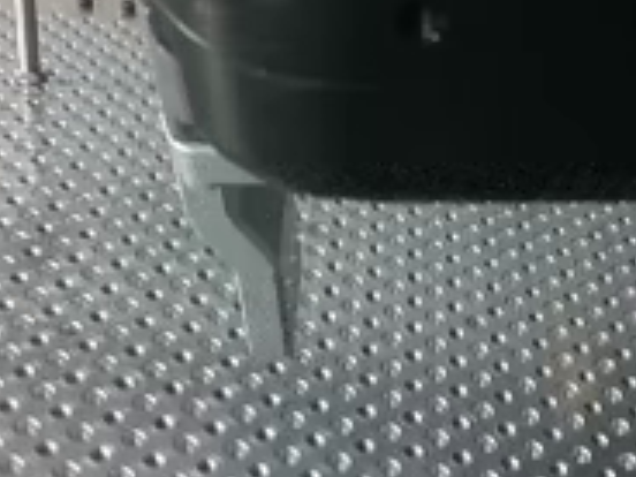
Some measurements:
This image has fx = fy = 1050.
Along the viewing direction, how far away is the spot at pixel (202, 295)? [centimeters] 48.9 cm
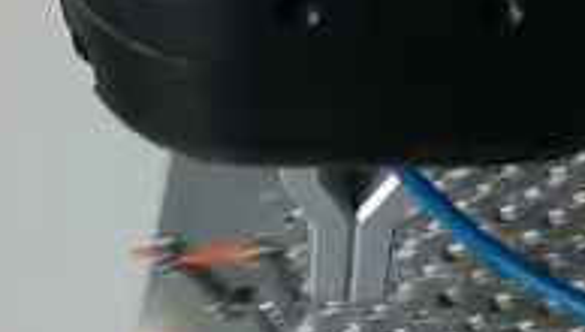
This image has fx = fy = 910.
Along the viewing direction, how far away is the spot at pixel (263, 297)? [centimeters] 38.6 cm
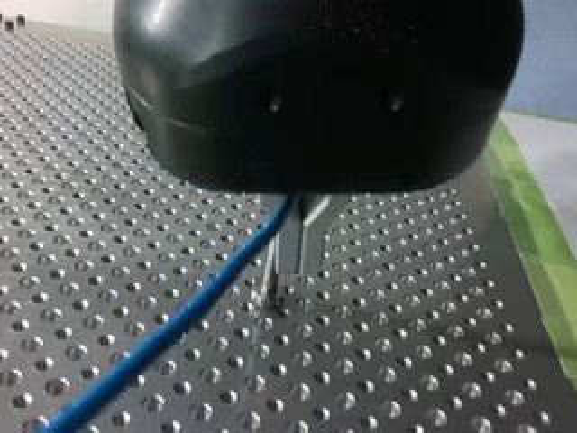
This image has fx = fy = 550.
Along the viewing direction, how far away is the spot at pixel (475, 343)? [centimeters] 28.7 cm
